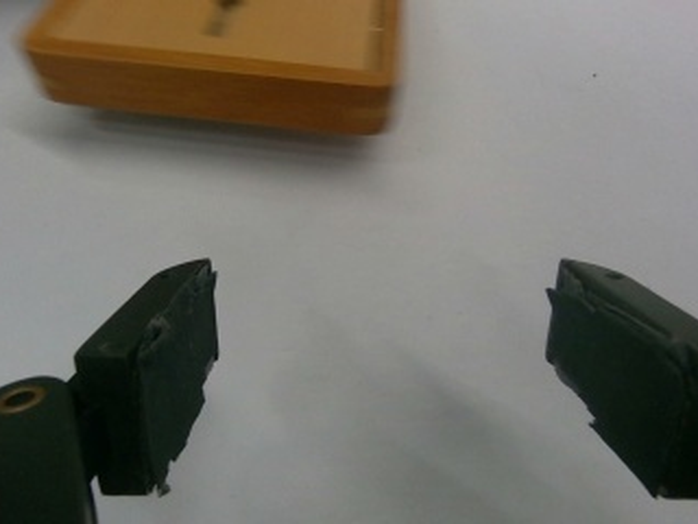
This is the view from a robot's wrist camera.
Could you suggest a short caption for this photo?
A worn dark gripper hovers open over a pale surface near a wooden object.

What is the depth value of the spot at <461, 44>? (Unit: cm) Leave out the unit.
22.6

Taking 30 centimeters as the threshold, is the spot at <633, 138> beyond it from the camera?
No.

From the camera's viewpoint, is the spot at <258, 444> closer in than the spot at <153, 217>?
Yes.

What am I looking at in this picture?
Two dark, ragged-edged gripper fingers are spread apart above a whitish surface, with a blurry orange-brown wooden object with a raised rim at the upper left.

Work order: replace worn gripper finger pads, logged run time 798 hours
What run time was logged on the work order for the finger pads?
The logged run time was 798 hours.

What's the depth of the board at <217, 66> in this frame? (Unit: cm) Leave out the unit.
15.0

